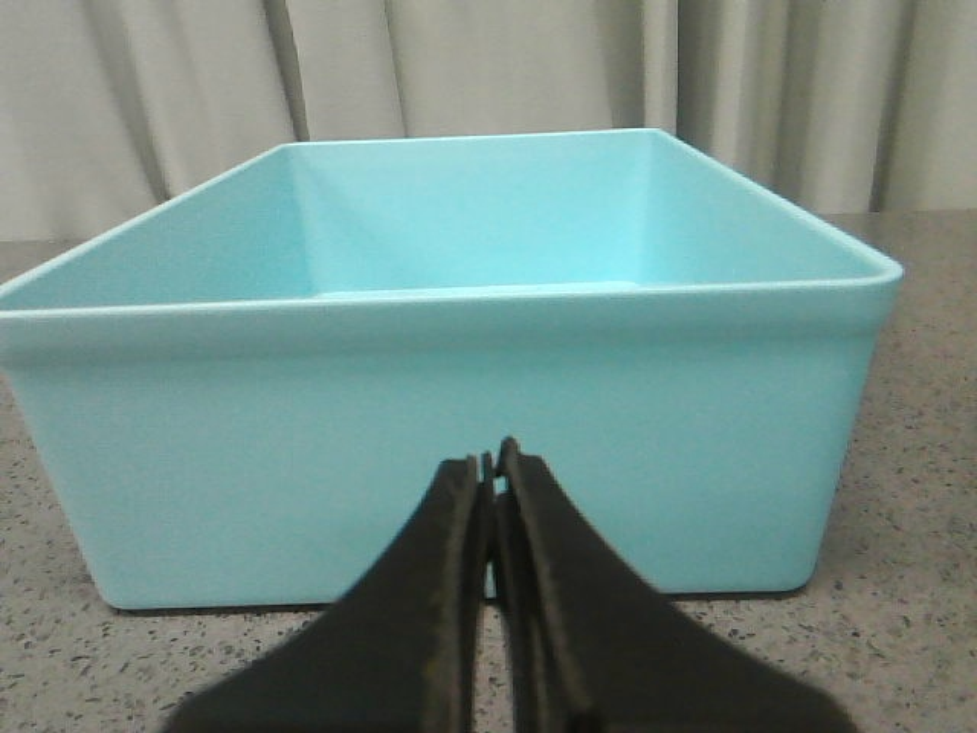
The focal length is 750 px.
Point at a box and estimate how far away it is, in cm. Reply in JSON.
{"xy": [249, 373], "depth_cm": 19.1}
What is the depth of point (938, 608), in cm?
21.9
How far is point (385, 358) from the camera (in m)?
0.19
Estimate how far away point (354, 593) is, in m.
0.08
